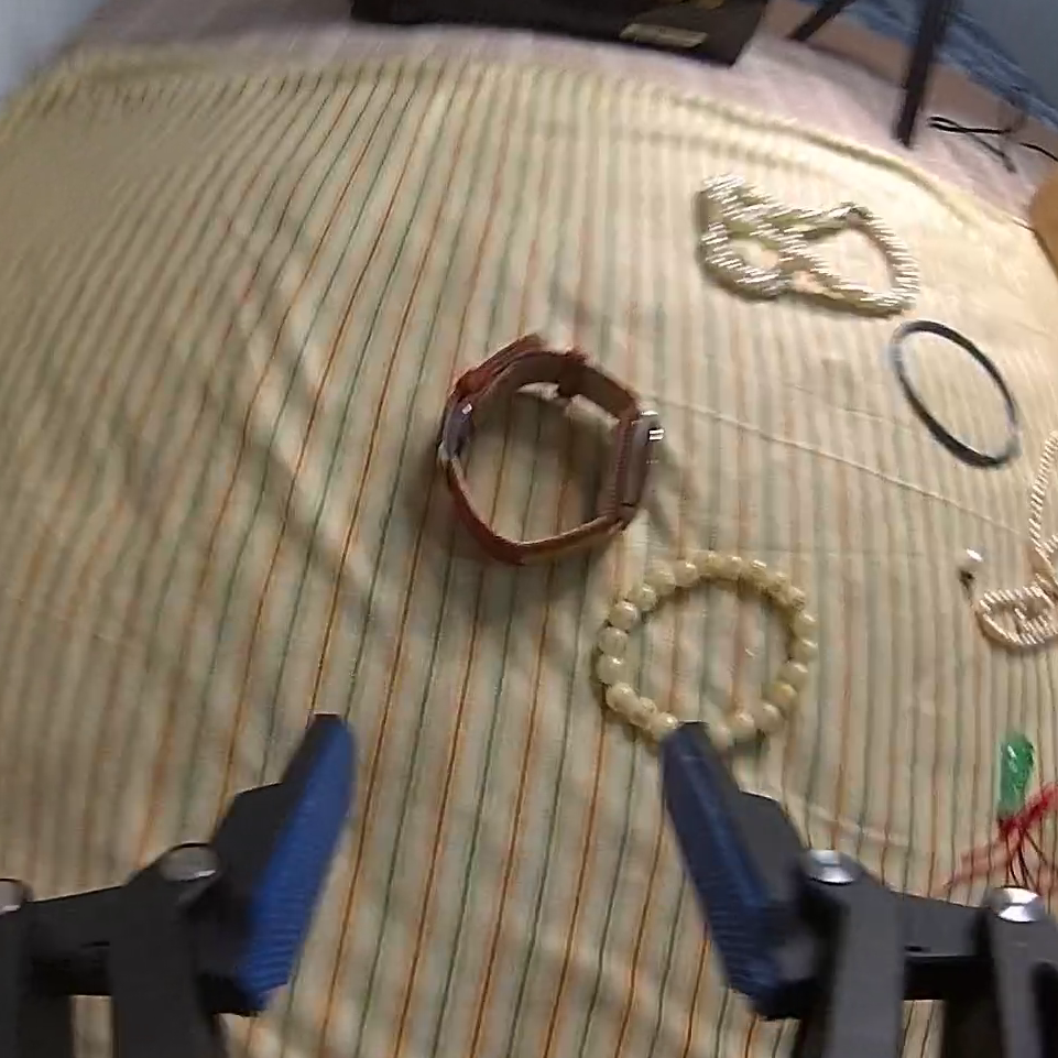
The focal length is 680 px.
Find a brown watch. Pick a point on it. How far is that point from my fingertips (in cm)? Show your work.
Where the fingertips would meet: at (499, 738), depth ≈ 13.1 cm
Brown watch: at (520, 364), depth ≈ 18.3 cm
Ahead = object depth − fingertip depth = 18.3 − 13.1 = 5.2 cm
Right of the fingertips ≈ 0.6 cm
Down from the fingertips ≈ -8.9 cm
Total distance = √(ahead² + right² + down²) = √(5.2² + 0.6² + (-8.9)²) = 10.3 cm
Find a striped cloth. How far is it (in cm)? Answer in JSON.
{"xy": [104, 504], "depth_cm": 17.3}
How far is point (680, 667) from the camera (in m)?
0.177
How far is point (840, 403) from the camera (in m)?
0.216
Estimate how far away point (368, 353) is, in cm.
19.8
